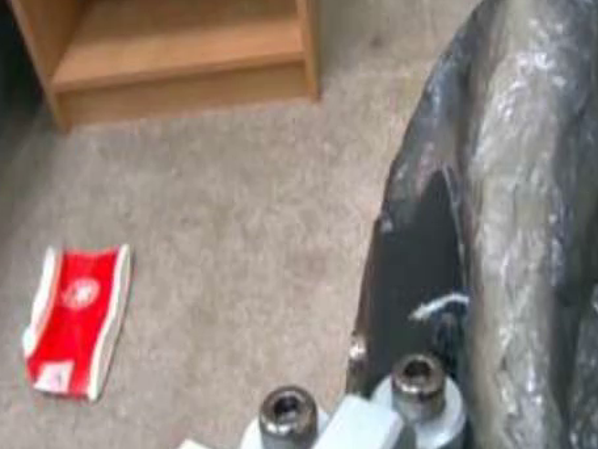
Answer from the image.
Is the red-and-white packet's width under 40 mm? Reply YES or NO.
NO
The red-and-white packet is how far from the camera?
roughly 741 mm
